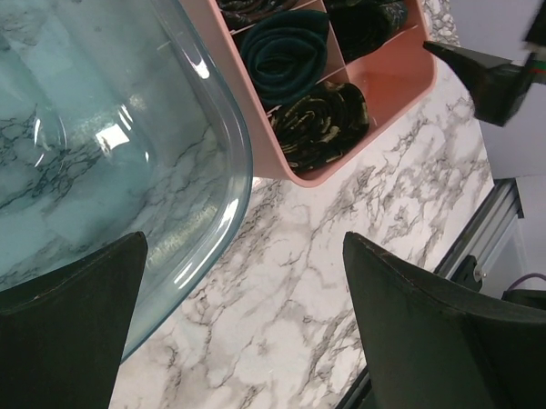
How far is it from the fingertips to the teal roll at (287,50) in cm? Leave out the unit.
17.6
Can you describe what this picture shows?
A gripper is over a marble-patterned surface with a clear bluish container and a pink divided box of dark rolled cloth items, and part of another dark gripper is at the upper right.
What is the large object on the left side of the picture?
It is a clear, bluish plastic container.
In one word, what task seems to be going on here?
Organizing
